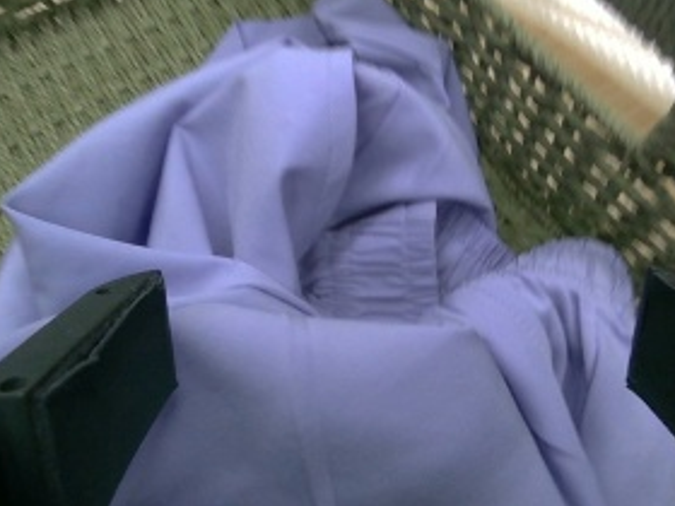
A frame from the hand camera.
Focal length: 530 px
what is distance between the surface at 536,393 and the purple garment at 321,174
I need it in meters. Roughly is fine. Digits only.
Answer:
0.07
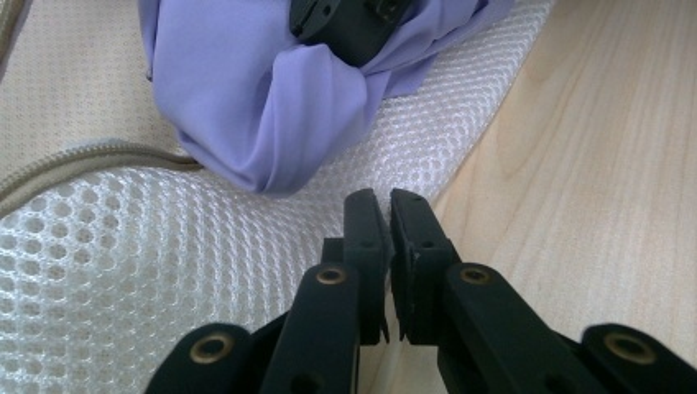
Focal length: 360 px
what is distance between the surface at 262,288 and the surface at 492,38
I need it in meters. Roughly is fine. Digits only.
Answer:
0.13
